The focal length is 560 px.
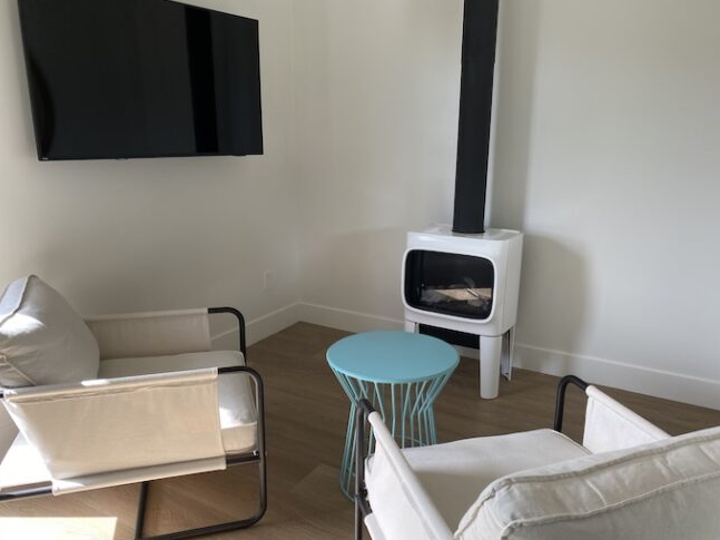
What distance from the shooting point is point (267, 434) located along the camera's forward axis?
2625 mm

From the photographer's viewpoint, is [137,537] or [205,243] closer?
[137,537]

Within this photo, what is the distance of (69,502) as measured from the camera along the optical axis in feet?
6.98

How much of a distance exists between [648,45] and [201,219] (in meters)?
2.46

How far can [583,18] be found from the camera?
282 centimetres

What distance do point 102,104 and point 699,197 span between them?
279cm

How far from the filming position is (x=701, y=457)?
988 mm

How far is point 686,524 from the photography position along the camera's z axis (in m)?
0.90

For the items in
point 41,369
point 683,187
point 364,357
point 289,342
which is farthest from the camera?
point 289,342

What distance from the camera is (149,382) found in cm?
171

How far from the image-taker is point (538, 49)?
2.95 m

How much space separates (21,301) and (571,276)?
260 cm

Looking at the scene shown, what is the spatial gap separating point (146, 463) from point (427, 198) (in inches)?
87.2

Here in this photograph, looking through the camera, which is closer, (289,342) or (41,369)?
(41,369)

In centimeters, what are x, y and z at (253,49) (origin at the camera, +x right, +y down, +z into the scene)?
(-59, -121, 310)

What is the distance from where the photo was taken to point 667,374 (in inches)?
116

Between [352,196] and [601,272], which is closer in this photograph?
[601,272]

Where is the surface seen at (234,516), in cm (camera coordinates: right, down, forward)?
(-46, 91, 207)

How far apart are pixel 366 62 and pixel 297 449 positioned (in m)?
2.30

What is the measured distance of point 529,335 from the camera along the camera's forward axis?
3.28 metres

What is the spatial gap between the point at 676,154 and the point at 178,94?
2.44m

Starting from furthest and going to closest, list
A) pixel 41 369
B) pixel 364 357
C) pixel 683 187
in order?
pixel 683 187 → pixel 364 357 → pixel 41 369

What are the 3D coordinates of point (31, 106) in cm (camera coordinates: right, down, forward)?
(-128, -64, 220)
